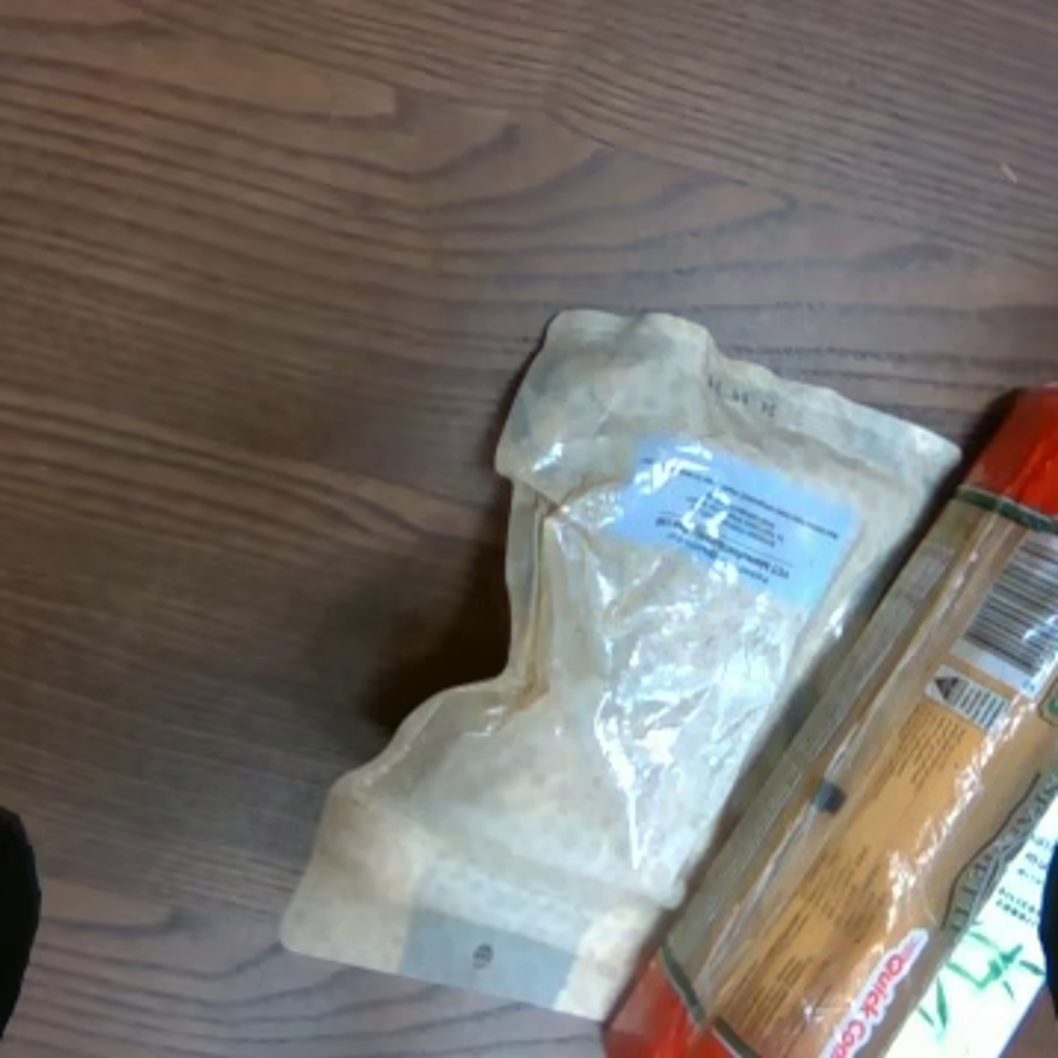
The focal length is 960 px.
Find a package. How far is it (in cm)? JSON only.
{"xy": [719, 492], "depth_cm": 28.3}
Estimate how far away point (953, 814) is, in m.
0.272
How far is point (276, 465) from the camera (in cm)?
31.6
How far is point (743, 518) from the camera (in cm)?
28.6
